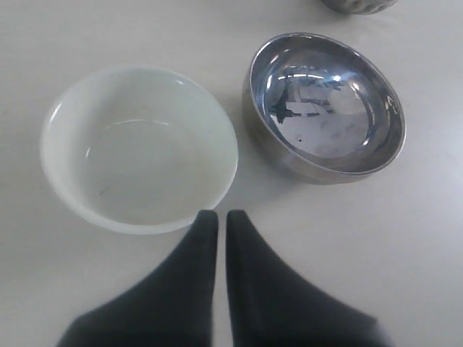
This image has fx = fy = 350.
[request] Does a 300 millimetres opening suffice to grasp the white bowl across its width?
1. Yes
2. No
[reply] 1. Yes
